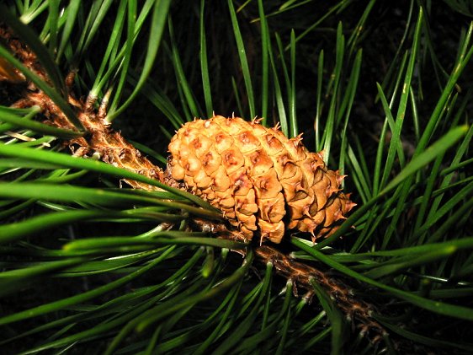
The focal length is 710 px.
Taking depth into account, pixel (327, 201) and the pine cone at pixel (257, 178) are 24 millimeters apart.
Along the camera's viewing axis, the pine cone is 175 millimeters out.
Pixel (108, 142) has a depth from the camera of 184 millimeters.
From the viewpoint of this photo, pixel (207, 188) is 177 millimeters away.
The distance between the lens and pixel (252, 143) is 176 millimeters.
